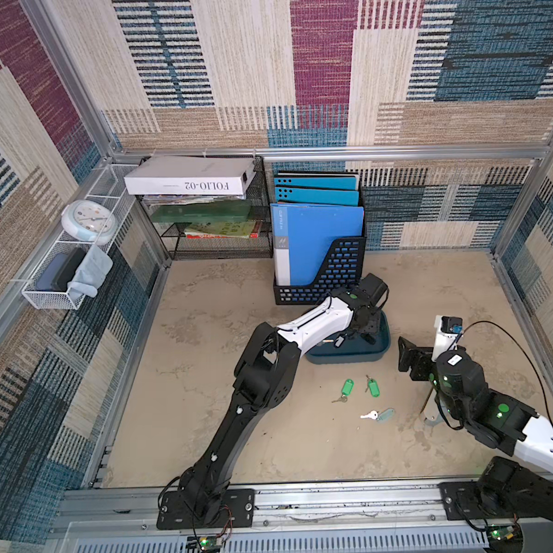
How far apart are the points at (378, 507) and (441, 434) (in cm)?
22.6
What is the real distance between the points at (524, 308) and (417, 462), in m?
0.638
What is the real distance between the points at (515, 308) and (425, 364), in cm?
59.7
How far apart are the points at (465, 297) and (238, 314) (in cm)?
71.7
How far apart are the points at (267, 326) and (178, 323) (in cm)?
55.0
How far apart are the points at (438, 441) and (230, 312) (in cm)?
67.7
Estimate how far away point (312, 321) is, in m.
0.660
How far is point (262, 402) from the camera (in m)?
0.596
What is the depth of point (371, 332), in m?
0.913
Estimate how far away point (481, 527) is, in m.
0.726
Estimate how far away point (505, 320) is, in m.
1.068
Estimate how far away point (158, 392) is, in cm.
92.9
